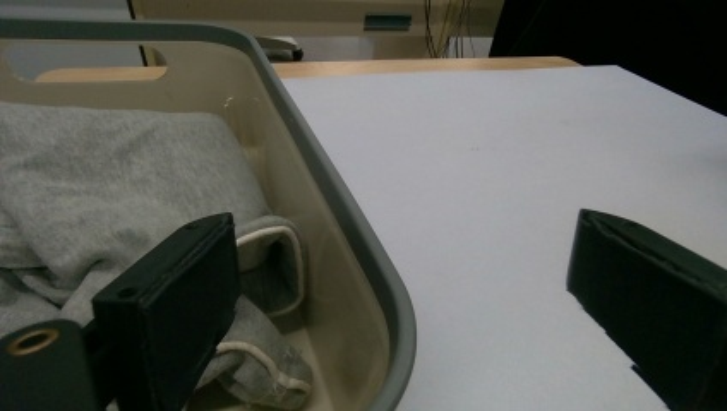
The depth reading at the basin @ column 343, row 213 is 12.7 cm.
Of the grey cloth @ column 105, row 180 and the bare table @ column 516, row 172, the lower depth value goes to the grey cloth.
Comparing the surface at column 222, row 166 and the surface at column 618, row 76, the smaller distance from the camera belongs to the surface at column 222, row 166.
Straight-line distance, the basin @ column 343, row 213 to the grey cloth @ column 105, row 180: 13.6 cm.
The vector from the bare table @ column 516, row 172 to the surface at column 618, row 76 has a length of 40.2 cm.
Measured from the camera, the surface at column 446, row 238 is 25.4 cm away.
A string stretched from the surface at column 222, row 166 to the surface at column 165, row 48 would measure 10.2 cm.
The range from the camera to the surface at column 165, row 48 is 24.4 cm.
